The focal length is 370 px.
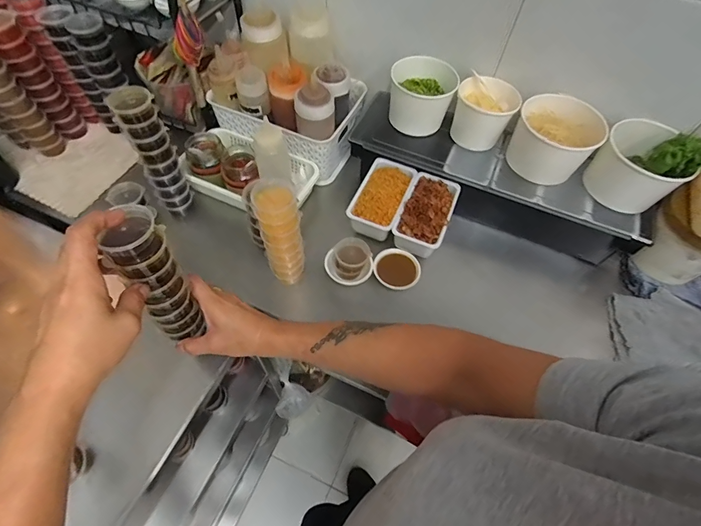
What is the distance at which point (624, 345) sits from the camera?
21.48 inches

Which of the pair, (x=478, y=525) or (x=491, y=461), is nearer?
(x=478, y=525)

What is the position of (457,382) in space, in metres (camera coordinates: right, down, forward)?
(0.102, 0.115, 0.356)

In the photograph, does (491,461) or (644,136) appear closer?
(491,461)

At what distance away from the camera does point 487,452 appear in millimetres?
243

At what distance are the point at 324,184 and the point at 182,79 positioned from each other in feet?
1.017

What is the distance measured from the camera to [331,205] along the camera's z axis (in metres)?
0.710

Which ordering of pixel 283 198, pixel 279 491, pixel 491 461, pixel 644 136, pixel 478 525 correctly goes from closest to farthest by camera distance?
pixel 478 525, pixel 491 461, pixel 283 198, pixel 644 136, pixel 279 491

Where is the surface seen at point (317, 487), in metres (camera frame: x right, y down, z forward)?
(-0.107, 0.723, 1.197)

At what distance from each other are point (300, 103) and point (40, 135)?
1.569 ft

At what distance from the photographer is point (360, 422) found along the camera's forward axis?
48.81 inches

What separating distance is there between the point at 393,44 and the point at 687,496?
788 mm

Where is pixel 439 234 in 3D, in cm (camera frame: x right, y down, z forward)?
(13.5, -4.4, 56.3)

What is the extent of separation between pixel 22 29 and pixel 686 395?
89.5cm

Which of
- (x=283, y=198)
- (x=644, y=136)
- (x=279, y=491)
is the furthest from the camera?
(x=279, y=491)

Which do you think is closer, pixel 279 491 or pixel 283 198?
pixel 283 198

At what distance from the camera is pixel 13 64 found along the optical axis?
59.2 centimetres

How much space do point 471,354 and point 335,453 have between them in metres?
1.046

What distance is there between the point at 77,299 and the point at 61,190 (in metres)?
0.531

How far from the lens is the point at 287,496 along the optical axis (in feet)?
3.876

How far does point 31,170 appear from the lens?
0.682 m

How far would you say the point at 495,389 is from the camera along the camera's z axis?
0.333 meters

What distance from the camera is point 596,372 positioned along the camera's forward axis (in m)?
0.253
